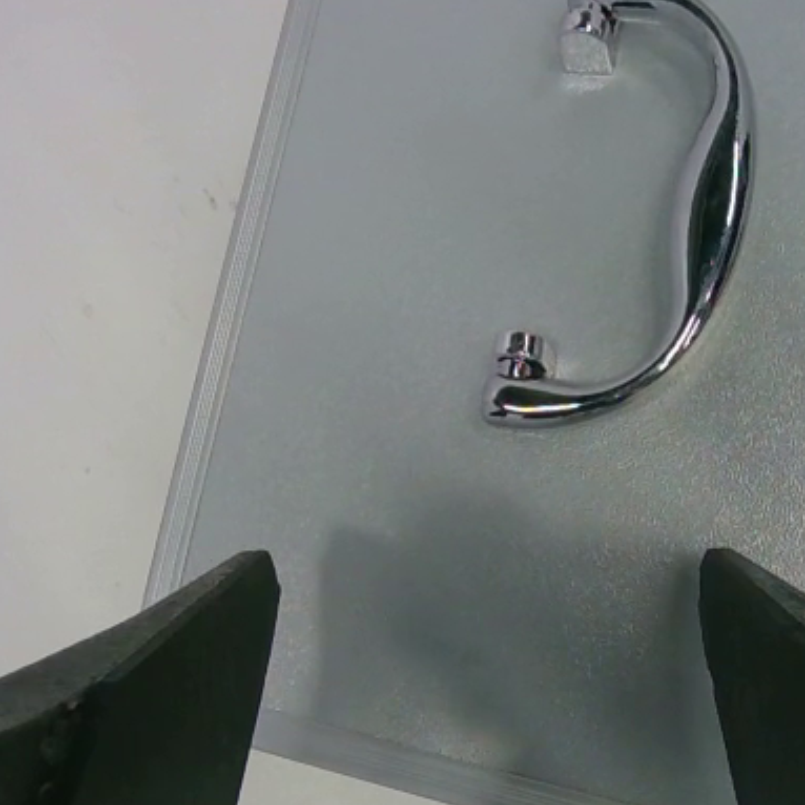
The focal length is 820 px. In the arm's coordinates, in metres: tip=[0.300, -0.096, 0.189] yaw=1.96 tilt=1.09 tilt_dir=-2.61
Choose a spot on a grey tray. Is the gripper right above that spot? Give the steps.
Grey tray: pixel (490, 650)
Going straight down, the gripper lands at: (502, 571)
Gap right in the image ≈ -0.003 m
Gap up in the image ≈ -0.015 m
Image right, in the arm's axes = (cos(yaw), sin(yaw)) = (cos(1.96), sin(1.96)) = (-0.379, 0.925)
Image up, in the arm's axes = (-sin(yaw), cos(yaw)) = (-0.925, -0.379)
Move = gap right · image right + gap up · image up = -0.003 · (-0.379, 0.925) + (-0.015) · (-0.925, -0.379) = (0.015, 0.003) m
Target = tip + move = (0.300, -0.096) + (0.015, 0.003) = (0.315, -0.093) m
Distance to move = √(0.015² + 0.003²) = 0.015 m
Lined up (within 0.02 m)? 0.015 < 0.02, so yes
